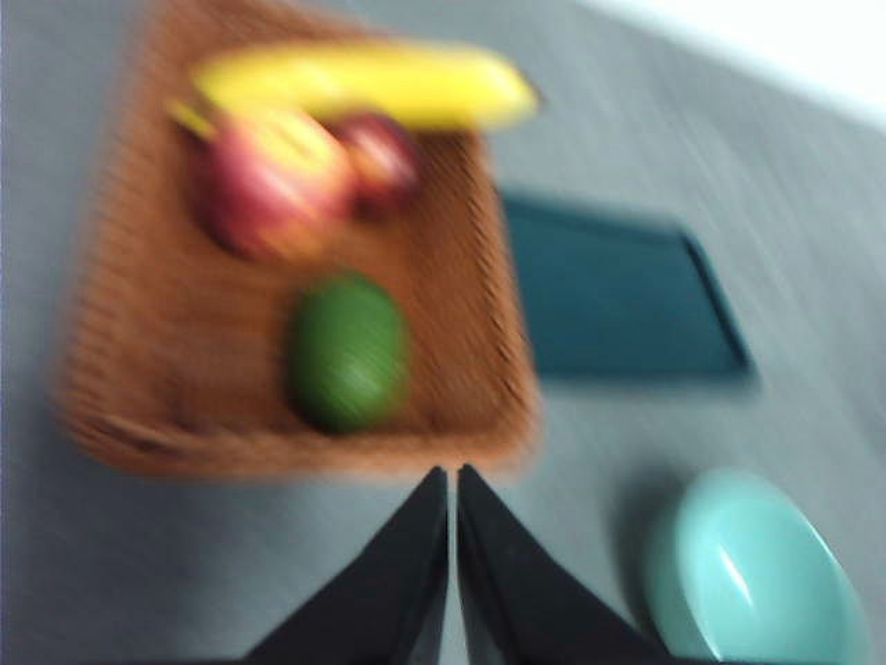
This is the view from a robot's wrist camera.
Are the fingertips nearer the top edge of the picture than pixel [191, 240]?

No

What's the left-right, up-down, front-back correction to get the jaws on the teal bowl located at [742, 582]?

Right 0.171m, down 0.200m, forward 0.195m

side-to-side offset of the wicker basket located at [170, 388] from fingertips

Left 0.128m

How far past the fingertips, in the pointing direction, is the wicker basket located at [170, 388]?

0.152m

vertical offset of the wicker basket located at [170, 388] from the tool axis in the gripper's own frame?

Down 0.052m

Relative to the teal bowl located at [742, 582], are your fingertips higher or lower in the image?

Higher

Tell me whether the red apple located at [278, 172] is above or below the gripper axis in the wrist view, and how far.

Up 0.039m

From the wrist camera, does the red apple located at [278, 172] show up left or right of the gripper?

Left

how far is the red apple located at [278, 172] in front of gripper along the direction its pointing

0.191m

